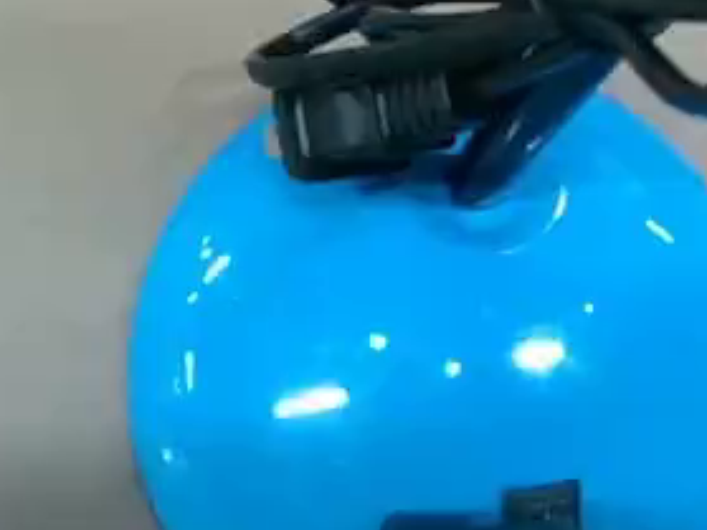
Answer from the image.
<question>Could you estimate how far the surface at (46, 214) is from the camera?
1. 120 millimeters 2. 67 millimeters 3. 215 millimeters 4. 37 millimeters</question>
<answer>3. 215 millimeters</answer>
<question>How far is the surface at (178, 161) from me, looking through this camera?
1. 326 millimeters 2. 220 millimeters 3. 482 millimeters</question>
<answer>2. 220 millimeters</answer>
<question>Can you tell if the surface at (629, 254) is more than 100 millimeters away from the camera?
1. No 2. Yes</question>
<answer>2. Yes</answer>
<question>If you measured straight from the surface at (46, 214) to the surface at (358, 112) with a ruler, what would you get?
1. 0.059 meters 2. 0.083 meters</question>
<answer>2. 0.083 meters</answer>
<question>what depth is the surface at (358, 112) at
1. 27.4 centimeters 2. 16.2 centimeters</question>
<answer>2. 16.2 centimeters</answer>
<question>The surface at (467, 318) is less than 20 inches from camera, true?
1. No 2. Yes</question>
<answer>2. Yes</answer>
